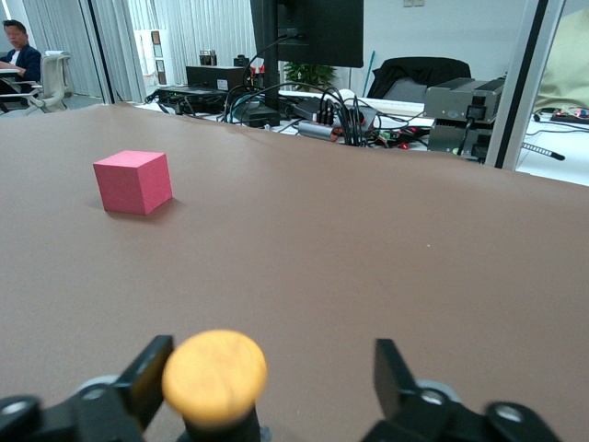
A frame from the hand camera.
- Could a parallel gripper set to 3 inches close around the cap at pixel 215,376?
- Yep
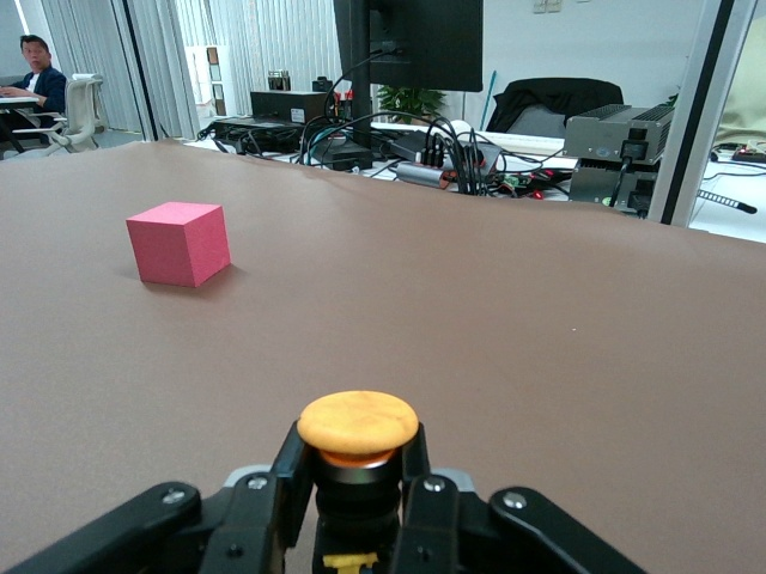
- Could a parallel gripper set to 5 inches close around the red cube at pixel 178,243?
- Yep
